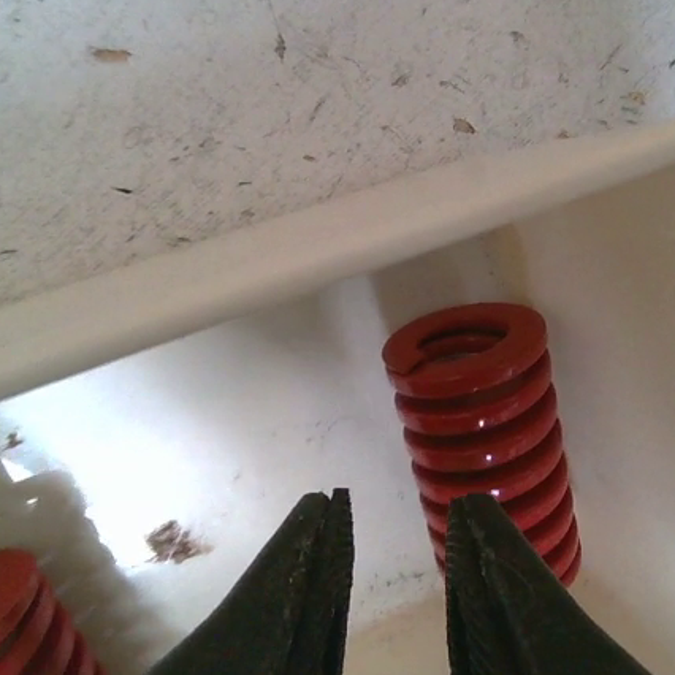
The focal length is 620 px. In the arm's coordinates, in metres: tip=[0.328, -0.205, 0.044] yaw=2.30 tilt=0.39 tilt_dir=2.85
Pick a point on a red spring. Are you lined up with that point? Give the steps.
Red spring: at (479, 415)
Where the gripper would land: (352, 438)
Gap right in the image ≈ 0.015 m
Gap up in the image ≈ 0.015 m
Image right, in the arm's axes = (cos(yaw), sin(yaw)) = (cos(2.30), sin(2.30)) = (-0.666, 0.746)
Image up, in the arm's axes = (-sin(yaw), cos(yaw)) = (-0.746, -0.666)
Move = gap right × image right + gap up × image up = 0.015 × (-0.666, 0.746) + 0.015 × (-0.746, -0.666) = (-0.021, 0.001) m
Target = tip + move = (0.328, -0.205) + (-0.021, 0.001) = (0.307, -0.204) m
Length of the move = √((-0.021)² + 0.001²) = 0.021 m
Lined up (within 0.02 m)? 0.021 ≥ 0.02, so no
